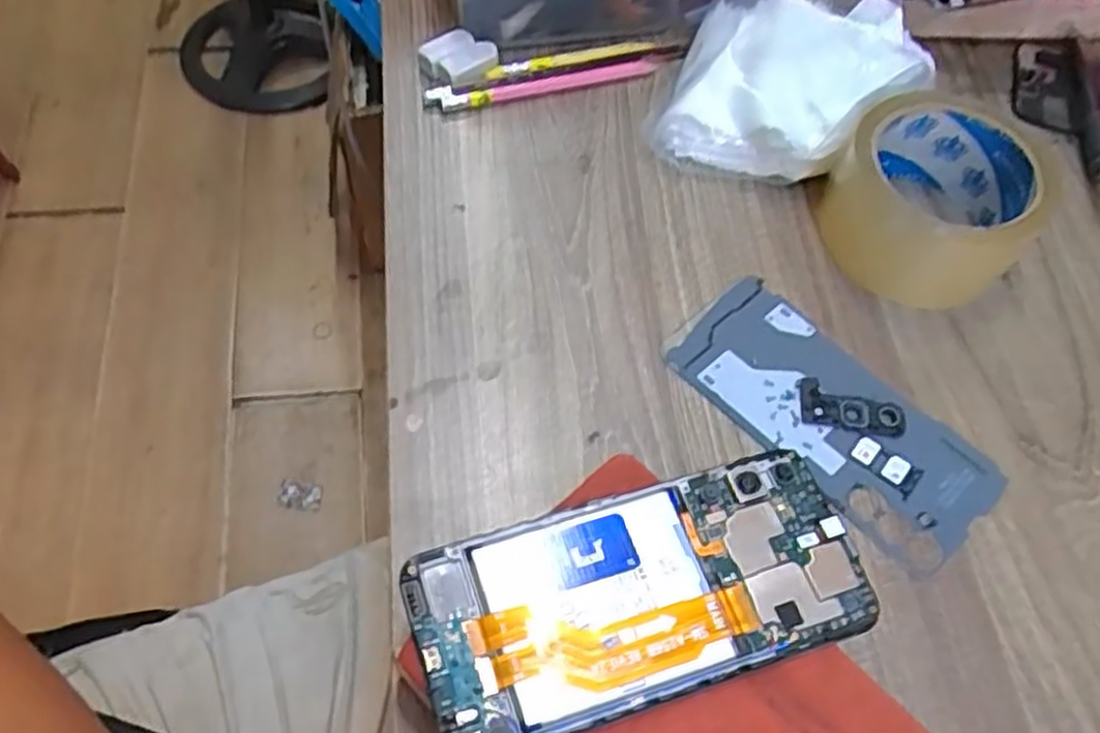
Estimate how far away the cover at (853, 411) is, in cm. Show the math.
Opposite edges: (705, 309), (968, 534)
Real size ≈ 15.7 cm
Apparent size = √((968 − 705)² + (534 − 309)²) = 346 px
Focal length ≈ 800 px
Distance from the camera = focal length × real size ÷ apparent size = 800 × 15.7 ÷ 346 = 36.3 cm
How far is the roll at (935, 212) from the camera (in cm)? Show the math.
Opposite edges: (989, 107), (877, 297)
Real size ≈ 11.0 cm
Apparent size = √((989 − 877)² + (297 − 107)²) = 221 px
Distance from the camera = focal length × real size ÷ apparent size = 800 × 11.0 ÷ 221 = 39.8 cm
